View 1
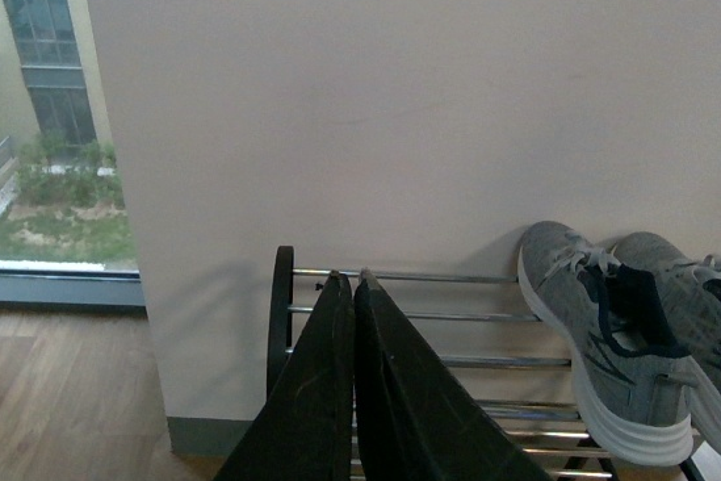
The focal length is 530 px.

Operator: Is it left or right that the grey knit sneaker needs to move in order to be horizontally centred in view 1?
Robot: left
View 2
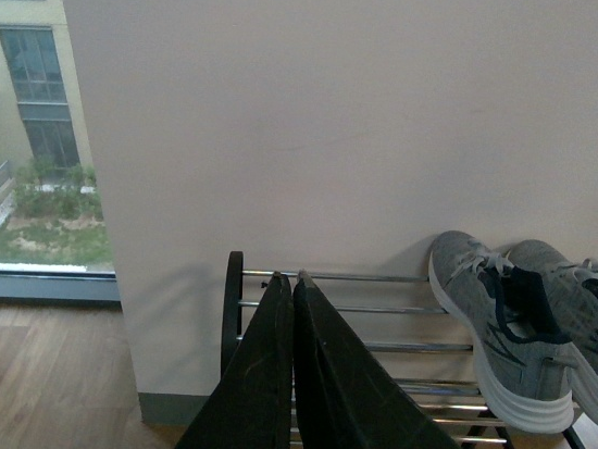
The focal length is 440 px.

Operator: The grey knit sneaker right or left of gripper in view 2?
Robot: right
